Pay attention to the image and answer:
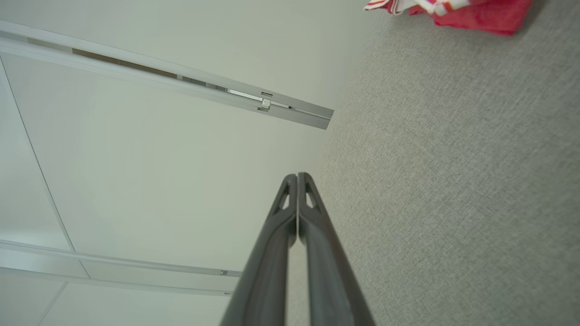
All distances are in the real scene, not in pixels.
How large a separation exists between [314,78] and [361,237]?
556 mm

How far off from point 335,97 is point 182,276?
123.1 cm

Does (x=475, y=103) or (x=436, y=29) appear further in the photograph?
(x=436, y=29)

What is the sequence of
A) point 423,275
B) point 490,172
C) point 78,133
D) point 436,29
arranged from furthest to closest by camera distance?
point 78,133, point 436,29, point 423,275, point 490,172

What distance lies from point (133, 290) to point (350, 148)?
149.8 centimetres

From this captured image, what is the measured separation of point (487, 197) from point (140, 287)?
63.32 inches

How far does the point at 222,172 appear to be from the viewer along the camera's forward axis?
86.8 cm

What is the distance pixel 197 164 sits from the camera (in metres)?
0.841

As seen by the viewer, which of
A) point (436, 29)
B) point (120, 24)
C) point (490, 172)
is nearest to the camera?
point (490, 172)

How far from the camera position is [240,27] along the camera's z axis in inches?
23.47

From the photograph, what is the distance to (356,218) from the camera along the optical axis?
26.1 centimetres

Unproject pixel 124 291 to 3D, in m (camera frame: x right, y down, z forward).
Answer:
(-0.905, 0.710, 1.189)

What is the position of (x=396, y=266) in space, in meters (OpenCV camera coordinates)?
(0.093, 0.091, 0.193)

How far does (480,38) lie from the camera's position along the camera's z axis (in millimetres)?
158

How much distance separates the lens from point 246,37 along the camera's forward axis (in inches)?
24.10

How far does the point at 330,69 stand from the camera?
2.206 ft

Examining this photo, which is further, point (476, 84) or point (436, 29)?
point (436, 29)

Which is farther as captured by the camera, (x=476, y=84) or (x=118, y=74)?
(x=118, y=74)

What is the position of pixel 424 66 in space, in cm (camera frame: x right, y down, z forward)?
(12.8, -9.2, 20.9)

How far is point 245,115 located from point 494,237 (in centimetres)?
69.8

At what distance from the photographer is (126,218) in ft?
3.215

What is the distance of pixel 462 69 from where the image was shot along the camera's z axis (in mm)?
168

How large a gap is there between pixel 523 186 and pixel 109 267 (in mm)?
1588
